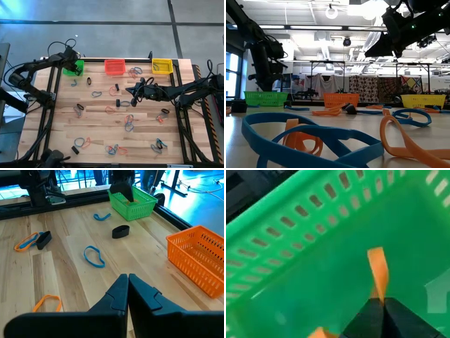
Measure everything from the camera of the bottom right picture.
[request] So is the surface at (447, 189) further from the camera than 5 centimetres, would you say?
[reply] yes
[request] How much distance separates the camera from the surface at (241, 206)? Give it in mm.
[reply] Roughly 143 millimetres from the viewpoint.
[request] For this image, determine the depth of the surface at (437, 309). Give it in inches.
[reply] About 5.5 inches.
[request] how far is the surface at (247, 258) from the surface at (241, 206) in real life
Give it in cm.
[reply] I'd say 3.5 centimetres.
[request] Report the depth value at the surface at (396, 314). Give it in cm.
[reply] About 8.7 centimetres from the camera.
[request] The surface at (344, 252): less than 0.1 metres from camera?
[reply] no
